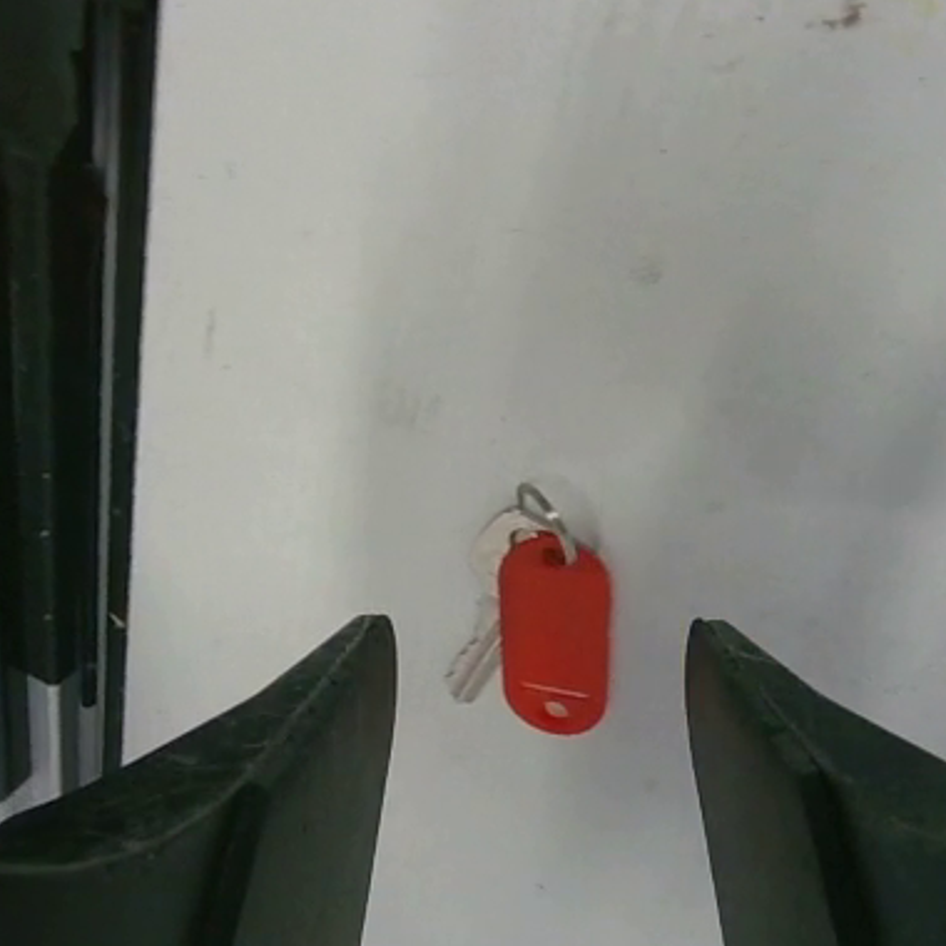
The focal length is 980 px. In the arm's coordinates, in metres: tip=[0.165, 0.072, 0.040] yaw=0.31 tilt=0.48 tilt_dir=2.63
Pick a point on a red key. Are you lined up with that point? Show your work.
Red key: at (556, 636)
Going straight down, the gripper lands at: (609, 514)
Error right in the image ≈ -0.008 m
Error up in the image ≈ -0.026 m
Image right, in the arm's axes = (cos(yaw), sin(yaw)) = (cos(0.31), sin(0.31)) = (0.952, 0.305)
Image up, in the arm's axes = (-sin(yaw), cos(yaw)) = (-0.305, 0.952)
Move = error right × image right + error up × image up = -0.008 × (0.952, 0.305) + (-0.026) × (-0.305, 0.952) = (0.000, -0.027) m
Goal = tip + move = (0.165, 0.072) + (0.000, -0.027) = (0.165, 0.045) m
Distance to move = √(0.000² + (-0.027)²) = 0.027 m
Lined up (within 0.02 m)? 0.027 ≥ 0.02, so no
